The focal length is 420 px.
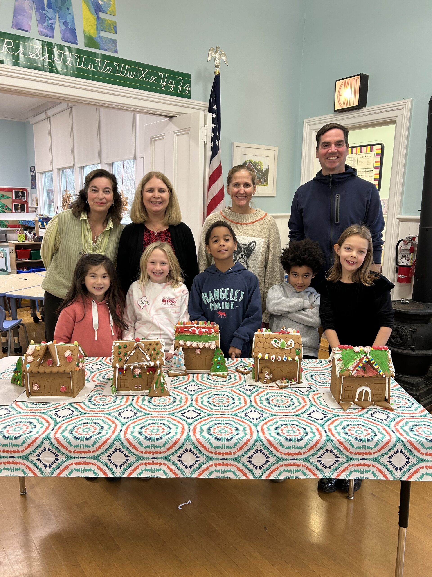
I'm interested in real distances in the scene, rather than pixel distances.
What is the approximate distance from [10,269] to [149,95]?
4.62 meters

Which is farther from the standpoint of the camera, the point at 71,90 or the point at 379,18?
the point at 379,18

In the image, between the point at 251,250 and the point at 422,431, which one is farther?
the point at 251,250

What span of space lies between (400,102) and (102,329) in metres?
3.18

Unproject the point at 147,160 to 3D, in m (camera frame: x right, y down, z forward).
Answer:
(-0.69, -1.30, 4.25)

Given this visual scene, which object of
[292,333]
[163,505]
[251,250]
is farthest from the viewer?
[251,250]

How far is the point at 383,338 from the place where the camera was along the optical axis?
183 cm

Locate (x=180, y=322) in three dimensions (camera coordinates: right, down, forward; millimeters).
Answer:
(-139, 134, 1647)

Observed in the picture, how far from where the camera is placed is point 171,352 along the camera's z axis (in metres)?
1.75

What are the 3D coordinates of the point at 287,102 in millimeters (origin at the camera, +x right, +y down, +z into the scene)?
(751, -1945, 4379)

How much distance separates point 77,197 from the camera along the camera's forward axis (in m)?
2.19

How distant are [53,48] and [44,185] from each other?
6.55 meters

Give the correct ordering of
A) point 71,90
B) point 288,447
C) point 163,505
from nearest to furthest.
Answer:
point 288,447
point 163,505
point 71,90

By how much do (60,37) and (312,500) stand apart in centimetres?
331

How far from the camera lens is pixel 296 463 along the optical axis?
47.3 inches

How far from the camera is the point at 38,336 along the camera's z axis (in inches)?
182

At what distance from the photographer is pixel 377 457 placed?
47.2 inches

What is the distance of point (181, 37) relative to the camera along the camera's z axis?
354 centimetres

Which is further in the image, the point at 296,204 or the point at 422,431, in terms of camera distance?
the point at 296,204

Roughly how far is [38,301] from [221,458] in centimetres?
479

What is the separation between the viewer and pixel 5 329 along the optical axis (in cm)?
348

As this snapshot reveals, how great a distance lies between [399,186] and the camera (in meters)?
3.63

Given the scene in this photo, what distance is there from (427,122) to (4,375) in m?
3.33
